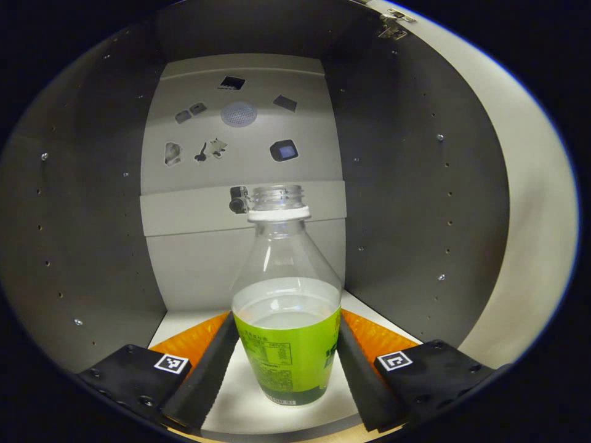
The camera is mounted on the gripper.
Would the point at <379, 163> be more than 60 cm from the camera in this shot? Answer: No
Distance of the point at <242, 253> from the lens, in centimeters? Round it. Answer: 30
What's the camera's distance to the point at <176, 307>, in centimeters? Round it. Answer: 28
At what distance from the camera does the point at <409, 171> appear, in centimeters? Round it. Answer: 20
